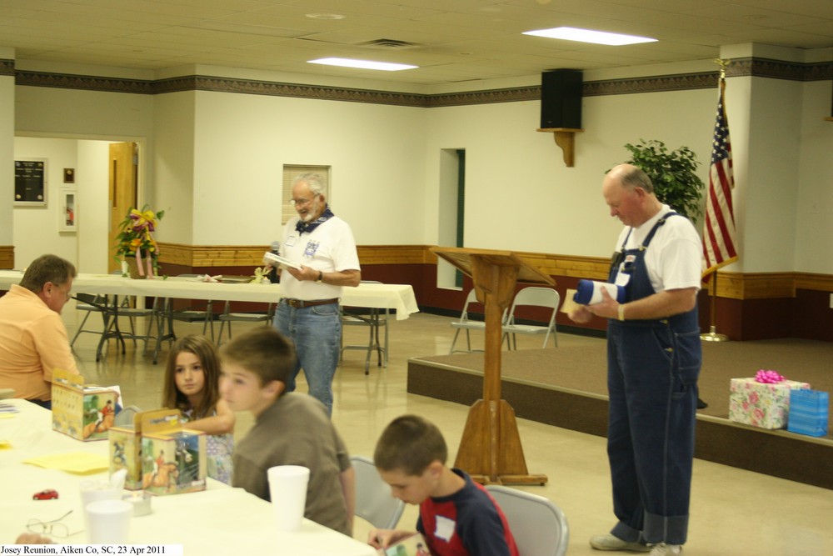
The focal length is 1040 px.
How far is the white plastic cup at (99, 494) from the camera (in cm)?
230.3
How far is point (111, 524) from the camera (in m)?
2.191
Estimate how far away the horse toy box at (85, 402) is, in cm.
340.4
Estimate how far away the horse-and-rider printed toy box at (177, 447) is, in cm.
273.2
